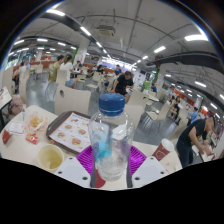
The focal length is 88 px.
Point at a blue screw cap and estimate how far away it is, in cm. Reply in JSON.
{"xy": [112, 104], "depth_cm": 8.1}
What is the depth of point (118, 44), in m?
4.854
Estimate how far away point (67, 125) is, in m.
0.443
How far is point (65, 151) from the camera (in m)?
0.308
